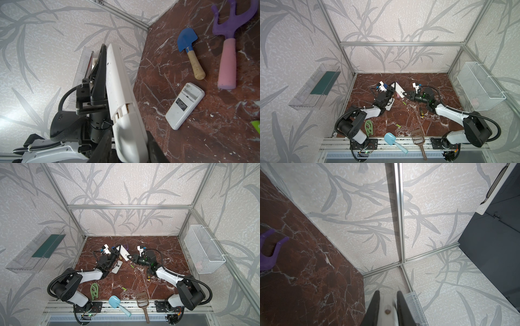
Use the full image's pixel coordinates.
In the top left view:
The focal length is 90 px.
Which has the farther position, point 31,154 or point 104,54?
point 31,154

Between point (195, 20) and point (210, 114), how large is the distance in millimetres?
282

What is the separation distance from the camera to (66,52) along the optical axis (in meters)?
0.600

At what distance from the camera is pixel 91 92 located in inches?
6.13

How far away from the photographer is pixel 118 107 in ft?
0.288

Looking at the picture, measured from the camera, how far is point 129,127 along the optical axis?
7.8 cm

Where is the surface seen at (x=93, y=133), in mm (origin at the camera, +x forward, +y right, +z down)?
(203, -74, 105)

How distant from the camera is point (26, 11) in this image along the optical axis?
52.5 centimetres

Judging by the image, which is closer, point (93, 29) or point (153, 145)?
point (153, 145)

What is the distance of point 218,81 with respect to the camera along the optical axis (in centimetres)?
19.6

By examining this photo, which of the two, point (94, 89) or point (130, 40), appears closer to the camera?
point (94, 89)

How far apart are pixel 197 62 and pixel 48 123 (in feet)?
2.809

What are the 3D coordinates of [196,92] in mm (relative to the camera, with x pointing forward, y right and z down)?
(239, 182, 24)

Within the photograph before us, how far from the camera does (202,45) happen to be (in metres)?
0.270

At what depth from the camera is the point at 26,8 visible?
20.66 inches

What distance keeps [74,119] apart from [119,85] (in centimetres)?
16.2

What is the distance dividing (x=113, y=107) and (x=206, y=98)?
24.9cm
